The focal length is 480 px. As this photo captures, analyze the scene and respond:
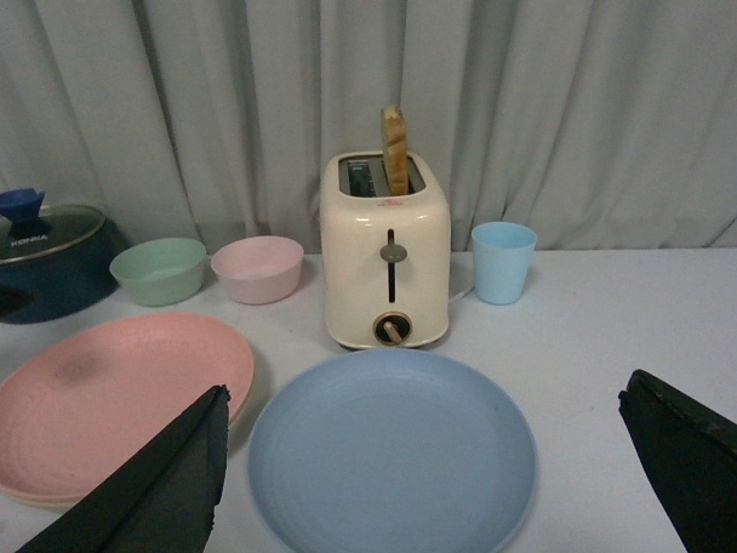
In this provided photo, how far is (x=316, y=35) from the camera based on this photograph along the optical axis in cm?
55.1

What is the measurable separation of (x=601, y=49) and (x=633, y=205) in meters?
0.220

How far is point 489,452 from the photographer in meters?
0.394

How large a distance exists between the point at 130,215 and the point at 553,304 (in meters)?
0.579

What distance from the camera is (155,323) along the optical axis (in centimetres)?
53.5

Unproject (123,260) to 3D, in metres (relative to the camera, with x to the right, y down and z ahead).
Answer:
(-0.323, -0.022, 0.631)

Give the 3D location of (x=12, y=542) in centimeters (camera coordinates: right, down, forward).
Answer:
(-25.6, 19.2, 34.3)

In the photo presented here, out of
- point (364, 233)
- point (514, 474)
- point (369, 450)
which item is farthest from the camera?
point (364, 233)

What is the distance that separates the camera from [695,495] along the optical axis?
0.079m

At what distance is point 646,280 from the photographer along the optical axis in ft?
2.085

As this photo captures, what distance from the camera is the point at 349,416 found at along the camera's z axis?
434mm

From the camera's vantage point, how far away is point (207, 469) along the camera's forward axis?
0.295 ft

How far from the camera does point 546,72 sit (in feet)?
1.843

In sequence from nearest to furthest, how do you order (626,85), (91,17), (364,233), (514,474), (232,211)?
1. (514,474)
2. (364,233)
3. (91,17)
4. (626,85)
5. (232,211)

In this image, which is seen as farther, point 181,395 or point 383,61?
point 383,61

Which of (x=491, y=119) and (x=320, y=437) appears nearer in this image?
(x=320, y=437)

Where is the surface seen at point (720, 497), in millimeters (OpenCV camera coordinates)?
(55, 34, 74)

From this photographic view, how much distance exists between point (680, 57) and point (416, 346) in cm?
45.2

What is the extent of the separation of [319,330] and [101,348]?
9.26 inches

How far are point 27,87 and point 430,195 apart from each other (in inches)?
19.83

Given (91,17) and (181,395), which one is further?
(91,17)

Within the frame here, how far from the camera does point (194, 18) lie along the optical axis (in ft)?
1.745

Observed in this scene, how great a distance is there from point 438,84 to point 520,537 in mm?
468
